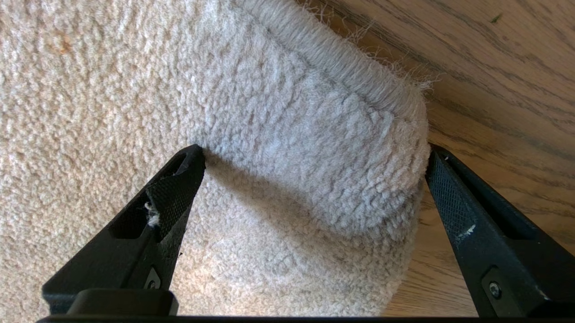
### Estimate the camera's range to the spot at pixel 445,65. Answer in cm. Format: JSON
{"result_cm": 14.2}

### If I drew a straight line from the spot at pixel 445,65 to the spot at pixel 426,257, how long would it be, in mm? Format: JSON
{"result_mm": 160}

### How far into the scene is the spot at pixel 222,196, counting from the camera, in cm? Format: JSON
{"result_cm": 14.1}

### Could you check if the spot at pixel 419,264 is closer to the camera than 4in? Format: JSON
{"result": false}

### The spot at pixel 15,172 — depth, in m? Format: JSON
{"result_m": 0.140}

